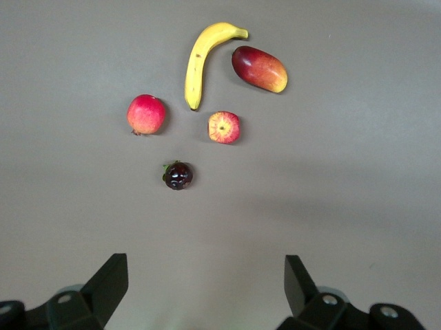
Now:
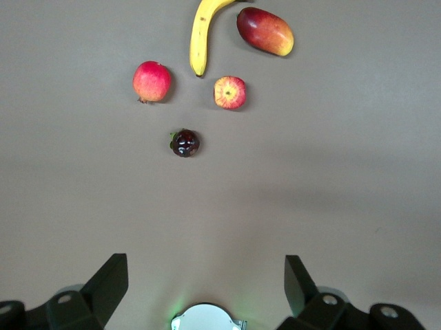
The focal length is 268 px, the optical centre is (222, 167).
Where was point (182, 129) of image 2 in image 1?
[176, 161]
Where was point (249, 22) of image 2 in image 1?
[244, 60]
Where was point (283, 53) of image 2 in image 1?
[277, 90]
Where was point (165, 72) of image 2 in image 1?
[159, 106]
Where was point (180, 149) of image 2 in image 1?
[173, 182]
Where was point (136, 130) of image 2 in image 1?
[128, 162]
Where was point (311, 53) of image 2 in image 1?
[304, 90]
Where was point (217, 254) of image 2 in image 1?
[209, 288]
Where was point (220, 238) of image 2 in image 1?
[212, 272]
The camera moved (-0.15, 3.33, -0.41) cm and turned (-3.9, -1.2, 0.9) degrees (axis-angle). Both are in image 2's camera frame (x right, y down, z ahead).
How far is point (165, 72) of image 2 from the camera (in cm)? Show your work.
In image 1: (159, 106)
Lens distortion: small
Corrected for the turn = (159, 106) rotated by (3.9, 1.2, -0.9) degrees = (163, 88)
Parallax in y = 88 − 72 = 16 px
Pixels from centre = 88 − 167 = -79 px
Depth = (focal length × move down − pixels from centre × move ahead) / parallax = (268 × 3.33 − (-79) × (-0.41)) / 16 = (892.44 − 32.39) / 16 = 860.05 / 16 = 53.8 cm
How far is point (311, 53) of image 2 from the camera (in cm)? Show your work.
In image 1: (304, 90)
Lens distortion: small
Corrected for the turn = (304, 90) rotated by (3.9, 1.2, -0.9) degrees = (311, 68)
Parallax in y = 68 − 53 = 15 px
Pixels from centre = 68 − 167 = -99 px
Depth = (focal length × move down − pixels from centre × move ahead) / parallax = (268 × 3.33 − (-99) × (-0.41)) / 15 = (892.44 − 40.59) / 15 = 851.85 / 15 = 56.8 cm
